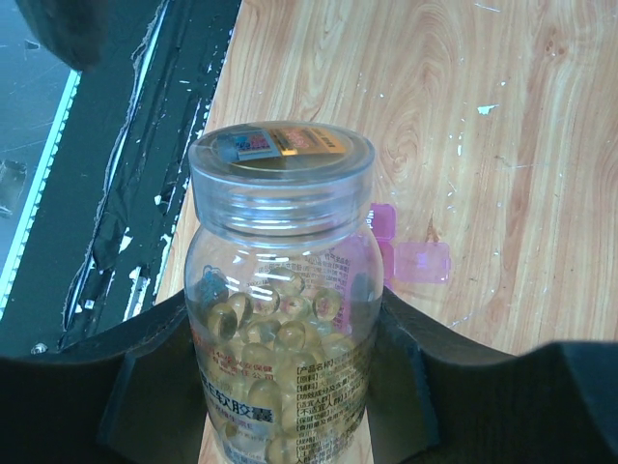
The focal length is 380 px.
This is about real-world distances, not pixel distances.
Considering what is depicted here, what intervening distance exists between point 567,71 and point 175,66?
33.5 cm

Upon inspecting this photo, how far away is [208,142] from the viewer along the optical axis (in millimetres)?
78

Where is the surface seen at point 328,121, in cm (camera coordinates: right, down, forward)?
(1.9, -9.1, 31.4)

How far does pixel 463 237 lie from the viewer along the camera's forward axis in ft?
0.979

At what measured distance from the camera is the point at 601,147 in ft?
0.999

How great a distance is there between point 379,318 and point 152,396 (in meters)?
0.056

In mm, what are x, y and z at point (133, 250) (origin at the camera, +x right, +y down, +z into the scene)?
(-140, 17, 304)

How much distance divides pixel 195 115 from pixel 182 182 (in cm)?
5.9

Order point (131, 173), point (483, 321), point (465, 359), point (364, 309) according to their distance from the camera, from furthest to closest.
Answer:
point (131, 173), point (483, 321), point (364, 309), point (465, 359)

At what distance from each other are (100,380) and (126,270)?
26.9 cm

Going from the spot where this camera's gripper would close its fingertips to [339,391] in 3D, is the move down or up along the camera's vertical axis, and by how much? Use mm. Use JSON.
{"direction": "down", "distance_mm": 18}

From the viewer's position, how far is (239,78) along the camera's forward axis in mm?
321

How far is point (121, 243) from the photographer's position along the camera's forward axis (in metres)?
0.305

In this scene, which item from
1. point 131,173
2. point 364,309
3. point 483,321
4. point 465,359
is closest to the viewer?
point 465,359

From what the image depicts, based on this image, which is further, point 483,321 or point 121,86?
point 121,86

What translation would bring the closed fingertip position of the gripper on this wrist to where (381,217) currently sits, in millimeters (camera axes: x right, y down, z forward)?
(62, -29, 130)

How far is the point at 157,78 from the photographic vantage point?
1.057ft

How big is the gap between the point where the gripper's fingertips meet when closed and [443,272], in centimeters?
16.8

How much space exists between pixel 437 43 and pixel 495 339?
9.79 inches

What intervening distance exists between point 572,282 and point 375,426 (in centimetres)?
26.5

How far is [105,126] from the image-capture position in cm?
31.6

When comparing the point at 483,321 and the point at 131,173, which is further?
the point at 131,173

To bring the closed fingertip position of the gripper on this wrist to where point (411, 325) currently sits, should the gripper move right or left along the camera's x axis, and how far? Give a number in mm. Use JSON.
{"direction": "right", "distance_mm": 32}

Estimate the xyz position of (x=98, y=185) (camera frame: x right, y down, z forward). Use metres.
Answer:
(-0.172, -0.037, 0.310)

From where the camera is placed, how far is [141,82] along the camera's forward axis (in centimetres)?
32.1

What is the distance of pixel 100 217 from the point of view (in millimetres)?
307
